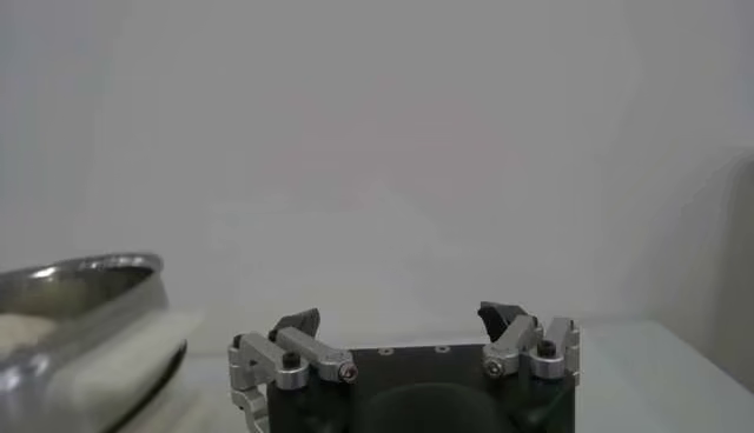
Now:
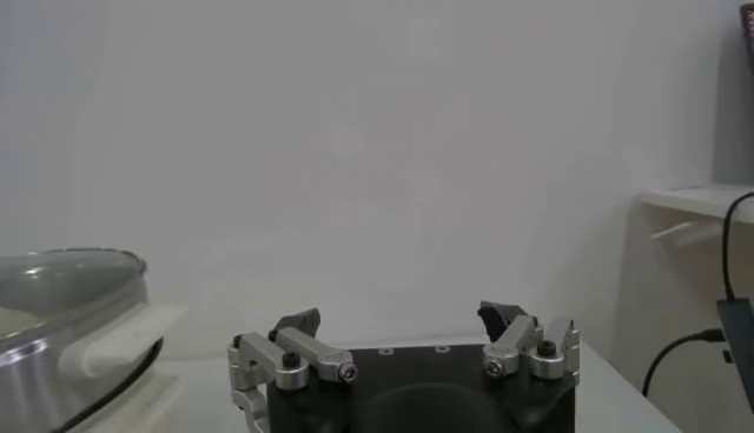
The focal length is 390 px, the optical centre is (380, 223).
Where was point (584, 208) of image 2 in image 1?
[673, 174]
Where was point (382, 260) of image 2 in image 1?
[430, 245]
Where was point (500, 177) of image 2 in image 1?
[566, 141]
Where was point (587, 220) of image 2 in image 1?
[676, 188]
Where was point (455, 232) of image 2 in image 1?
[513, 209]
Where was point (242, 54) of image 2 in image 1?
[261, 19]
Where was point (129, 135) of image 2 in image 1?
[148, 121]
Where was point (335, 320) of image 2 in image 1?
[379, 313]
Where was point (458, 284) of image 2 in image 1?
[519, 269]
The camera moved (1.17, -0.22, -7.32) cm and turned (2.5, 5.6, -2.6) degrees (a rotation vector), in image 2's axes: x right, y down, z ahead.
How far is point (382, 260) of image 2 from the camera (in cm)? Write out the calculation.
Match in image 1: (430, 245)
Lens distortion: small
Corrected for the turn = (430, 245) rotated by (-2.5, -5.6, 2.6) degrees = (390, 263)
Disparity in x = 390 - 382 = 8 px, too small to triangulate
Depth by eye ≈ 63.6 cm
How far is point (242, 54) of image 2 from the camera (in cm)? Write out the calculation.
Match in image 1: (261, 19)
Lens distortion: small
Corrected for the turn = (261, 19) rotated by (-2.5, -5.6, 2.6) degrees = (230, 28)
Disparity in y = 28 - 54 = -26 px
Pixels from centre = 28 - 223 = -195 px
Depth = (focal length * move down - pixels from centre * move ahead) / disparity = (390 * (-0.22) - (-195) * (-7.32)) / (-26) = (-85.8 - 1427.4) / (-26) = -1513.2 / (-26) = 58.2 cm
